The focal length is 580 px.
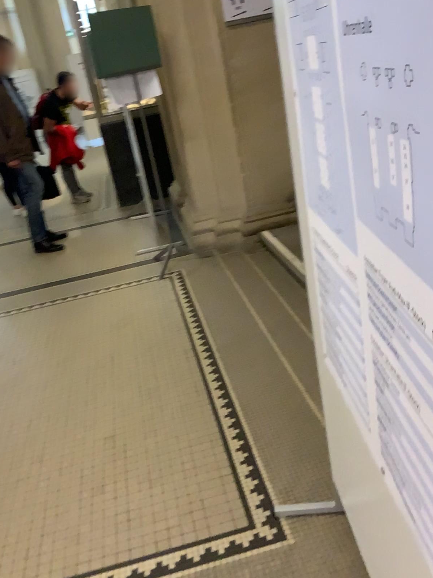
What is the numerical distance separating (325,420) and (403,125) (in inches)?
48.4

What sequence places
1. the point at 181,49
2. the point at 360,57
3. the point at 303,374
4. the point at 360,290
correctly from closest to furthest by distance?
the point at 360,57
the point at 360,290
the point at 303,374
the point at 181,49

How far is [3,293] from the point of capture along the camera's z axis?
14.8ft

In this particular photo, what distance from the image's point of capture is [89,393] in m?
2.90

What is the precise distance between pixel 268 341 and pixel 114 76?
2222 millimetres

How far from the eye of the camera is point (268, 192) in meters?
4.37

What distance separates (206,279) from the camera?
406 cm

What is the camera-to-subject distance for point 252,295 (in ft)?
12.0

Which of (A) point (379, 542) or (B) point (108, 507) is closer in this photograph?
(A) point (379, 542)

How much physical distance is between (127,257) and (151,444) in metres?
2.61

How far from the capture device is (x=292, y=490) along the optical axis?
2.00m

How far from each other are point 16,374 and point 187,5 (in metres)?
2.71

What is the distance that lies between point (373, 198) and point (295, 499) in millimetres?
1446

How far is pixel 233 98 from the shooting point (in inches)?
163

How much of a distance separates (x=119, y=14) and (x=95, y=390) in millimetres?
2552

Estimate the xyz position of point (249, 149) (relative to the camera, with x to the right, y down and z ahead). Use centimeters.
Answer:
(24, -102, 424)

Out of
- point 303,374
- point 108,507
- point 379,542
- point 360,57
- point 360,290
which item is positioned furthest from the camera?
point 303,374

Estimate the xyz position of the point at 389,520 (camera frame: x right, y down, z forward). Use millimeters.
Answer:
(325, 433, 1080)

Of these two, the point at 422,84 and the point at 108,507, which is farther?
the point at 108,507

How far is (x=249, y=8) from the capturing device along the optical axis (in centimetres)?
387

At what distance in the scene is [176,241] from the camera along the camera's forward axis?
4945mm

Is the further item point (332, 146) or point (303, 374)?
point (303, 374)

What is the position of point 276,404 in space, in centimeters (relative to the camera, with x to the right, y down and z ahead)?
(26, 50, 252)
